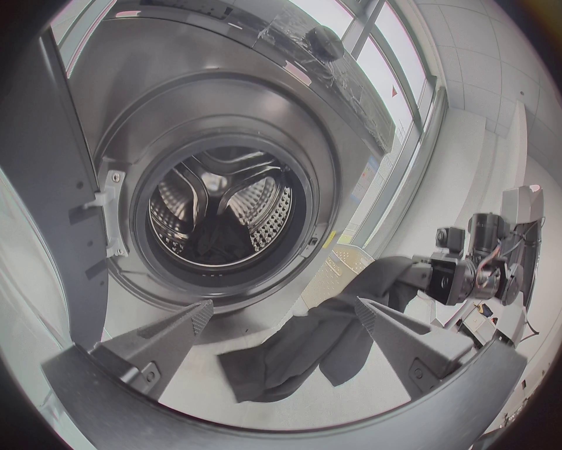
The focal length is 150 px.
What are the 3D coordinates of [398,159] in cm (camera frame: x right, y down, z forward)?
(151.6, -83.5, 155.7)

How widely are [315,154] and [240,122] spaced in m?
0.137

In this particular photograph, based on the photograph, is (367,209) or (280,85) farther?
(367,209)

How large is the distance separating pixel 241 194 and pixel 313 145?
35.6 centimetres

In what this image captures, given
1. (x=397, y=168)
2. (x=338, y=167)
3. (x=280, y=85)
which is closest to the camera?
(x=280, y=85)

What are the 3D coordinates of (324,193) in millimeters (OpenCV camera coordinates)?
(90, -65, 306)

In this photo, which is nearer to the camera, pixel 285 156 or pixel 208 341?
pixel 285 156

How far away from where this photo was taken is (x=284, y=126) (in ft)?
0.643

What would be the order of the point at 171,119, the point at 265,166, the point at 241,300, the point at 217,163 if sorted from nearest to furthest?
the point at 171,119, the point at 241,300, the point at 217,163, the point at 265,166

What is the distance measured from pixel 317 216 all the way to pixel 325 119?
198 millimetres

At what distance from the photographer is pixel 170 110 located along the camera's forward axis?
12.1cm

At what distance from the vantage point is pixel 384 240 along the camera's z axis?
186.4 cm

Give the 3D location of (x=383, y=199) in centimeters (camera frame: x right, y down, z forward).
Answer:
(135.6, -33.0, 174.9)

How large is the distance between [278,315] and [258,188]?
0.490 m

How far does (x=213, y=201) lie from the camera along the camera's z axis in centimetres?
47.7

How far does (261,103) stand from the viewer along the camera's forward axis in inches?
6.47

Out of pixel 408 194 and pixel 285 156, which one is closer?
pixel 285 156

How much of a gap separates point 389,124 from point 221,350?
0.848 m

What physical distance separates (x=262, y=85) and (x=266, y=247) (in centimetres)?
35.4

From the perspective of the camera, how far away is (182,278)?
257 millimetres

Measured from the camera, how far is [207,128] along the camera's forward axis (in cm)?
15.3

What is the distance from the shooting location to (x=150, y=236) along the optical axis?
195 millimetres

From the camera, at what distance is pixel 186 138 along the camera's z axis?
0.147 metres
